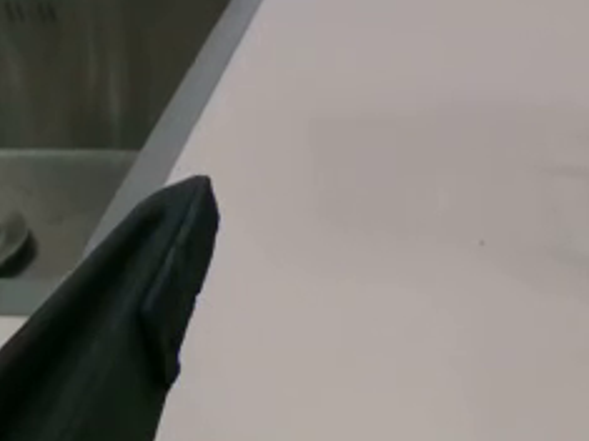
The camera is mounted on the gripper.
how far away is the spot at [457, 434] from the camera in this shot I'd say 32.9 centimetres.
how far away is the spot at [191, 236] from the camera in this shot I'd say 12.4 centimetres.
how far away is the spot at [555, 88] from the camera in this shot I'd say 50.7 centimetres.
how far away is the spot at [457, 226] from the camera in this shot I'd say 42.4 centimetres.
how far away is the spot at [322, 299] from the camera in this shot I'd say 40.1 centimetres.
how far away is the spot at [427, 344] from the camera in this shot I'd say 37.0 centimetres.
